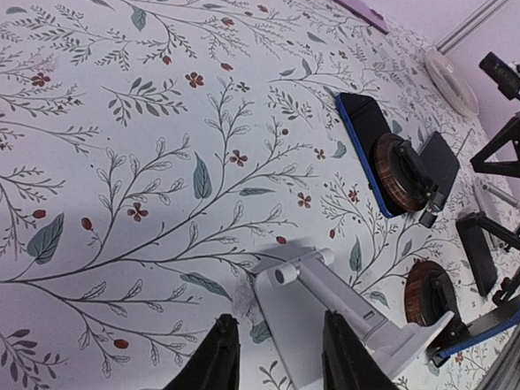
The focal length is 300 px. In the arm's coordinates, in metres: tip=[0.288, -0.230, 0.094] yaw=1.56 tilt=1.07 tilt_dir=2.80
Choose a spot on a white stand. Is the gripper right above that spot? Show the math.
White stand: at (313, 292)
Going straight down, the gripper lands at: (205, 327)
Gap right in the image ≈ 0.055 m
Gap up in the image ≈ 0.023 m
Image right, in the arm's axes = (cos(yaw), sin(yaw)) = (cos(1.56), sin(1.56)) = (0.011, 1.000)
Image up, in the arm's axes = (-sin(yaw), cos(yaw)) = (-1.000, 0.011)
Move = gap right * image right + gap up * image up = 0.055 * (0.011, 1.000) + 0.023 * (-1.000, 0.011) = (-0.022, 0.055) m
Goal = tip + move = (0.288, -0.230) + (-0.022, 0.055) = (0.266, -0.175) m
Distance to move = sqrt((-0.022)^2 + 0.055^2) = 0.059 m
Lined up (within 0.02 m)? 0.059 >= 0.02, so no
